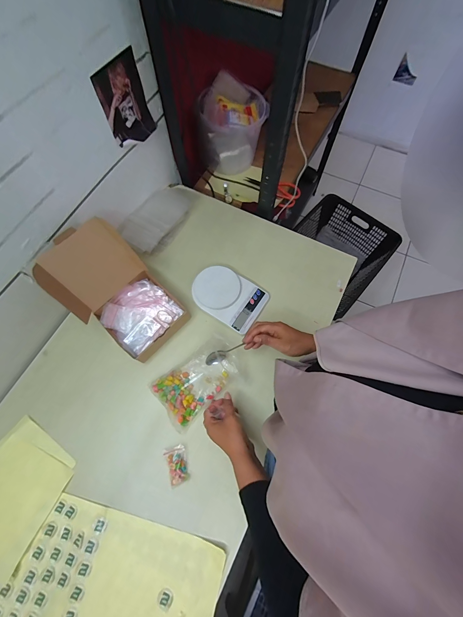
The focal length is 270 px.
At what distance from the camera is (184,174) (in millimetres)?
843

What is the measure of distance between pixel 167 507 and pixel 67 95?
2.576 ft

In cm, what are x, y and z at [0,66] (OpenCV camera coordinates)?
(-31.4, -32.9, 37.0)

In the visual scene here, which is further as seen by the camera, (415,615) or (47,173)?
(47,173)

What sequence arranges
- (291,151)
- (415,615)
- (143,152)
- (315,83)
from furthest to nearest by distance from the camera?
1. (315,83)
2. (291,151)
3. (143,152)
4. (415,615)

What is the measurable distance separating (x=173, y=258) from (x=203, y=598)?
759 mm

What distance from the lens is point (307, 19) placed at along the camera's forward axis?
40.0 cm

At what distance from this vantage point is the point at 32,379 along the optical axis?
25.17 inches

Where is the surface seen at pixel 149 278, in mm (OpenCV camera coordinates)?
(-204, -74, 672)

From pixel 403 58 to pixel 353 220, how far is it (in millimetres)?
897

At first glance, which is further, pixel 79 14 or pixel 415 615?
pixel 79 14

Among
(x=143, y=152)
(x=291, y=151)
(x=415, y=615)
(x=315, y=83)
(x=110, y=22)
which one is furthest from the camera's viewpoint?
(x=315, y=83)

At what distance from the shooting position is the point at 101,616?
490mm

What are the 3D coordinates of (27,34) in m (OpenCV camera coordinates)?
(-0.286, -0.384, 0.380)

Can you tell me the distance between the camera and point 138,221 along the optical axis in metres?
0.72

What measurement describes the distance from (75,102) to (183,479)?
73.9 cm

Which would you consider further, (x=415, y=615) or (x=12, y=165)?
(x=12, y=165)

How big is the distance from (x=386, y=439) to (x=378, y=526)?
2.37 inches

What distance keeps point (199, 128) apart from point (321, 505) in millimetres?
900

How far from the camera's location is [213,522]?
0.54 meters

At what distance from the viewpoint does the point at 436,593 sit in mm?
126

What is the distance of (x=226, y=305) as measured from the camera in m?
0.67

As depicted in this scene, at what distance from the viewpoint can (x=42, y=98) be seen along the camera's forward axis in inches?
16.83
